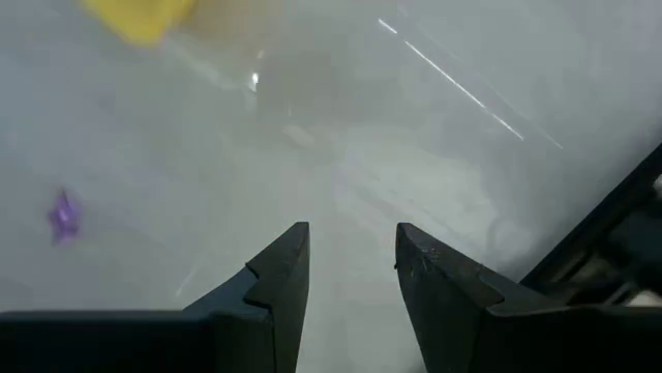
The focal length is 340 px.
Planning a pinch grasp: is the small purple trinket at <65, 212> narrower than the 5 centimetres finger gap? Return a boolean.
true
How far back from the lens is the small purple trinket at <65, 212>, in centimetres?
about 25.2 centimetres
